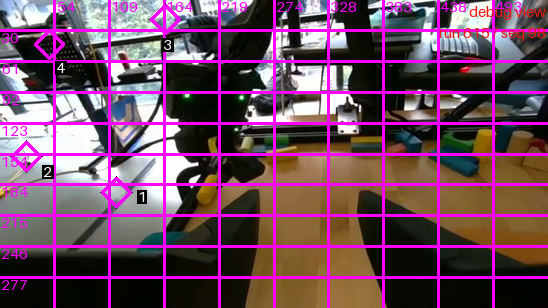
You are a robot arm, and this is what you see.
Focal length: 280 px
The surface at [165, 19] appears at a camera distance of 3.2 m.
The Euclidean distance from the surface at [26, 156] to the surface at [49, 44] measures 1.7 m.
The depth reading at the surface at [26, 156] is 2.9 m.
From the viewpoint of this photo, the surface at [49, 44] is 1.9 m away.
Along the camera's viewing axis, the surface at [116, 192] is 2.2 m out.
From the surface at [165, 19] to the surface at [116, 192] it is 2.1 m.
